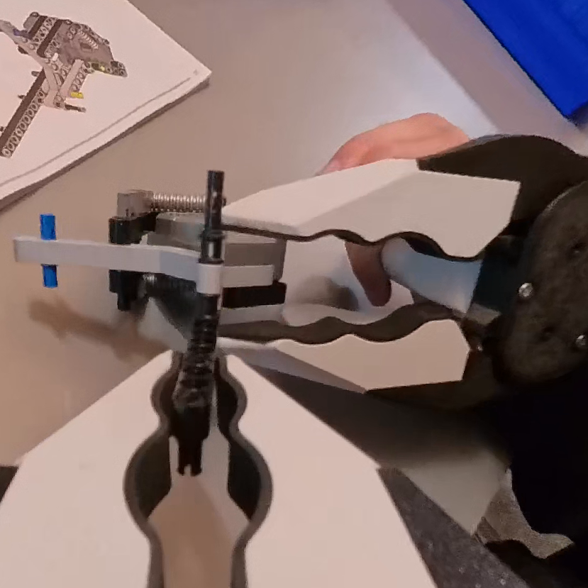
how far is it the surface at [476, 262] to the surface at [145, 419]
A: 0.336 metres
B: 0.667 metres
C: 1.326 metres
D: 0.169 metres
D: 0.169 metres

What's the distance to the surface at [200, 397] from the camera position?
A: 0.124 metres
B: 0.236 metres
C: 0.066 metres
D: 0.448 metres
A: 0.124 metres

Any idea how far the surface at [461, 370] is from the surface at [63, 184]?
A: 0.071 metres
B: 0.044 metres
C: 0.184 metres
D: 0.114 metres
C: 0.184 metres

Tell me how far into the scene the surface at [63, 184] sits, measured from the camera.
A: 0.121 metres
B: 0.256 metres
C: 0.541 metres
D: 1.146 metres
B: 0.256 metres

Is the surface at [145, 419] nearer to the point the photo was taken from than the surface at [476, 262]?
A: No
B: Yes
B: Yes

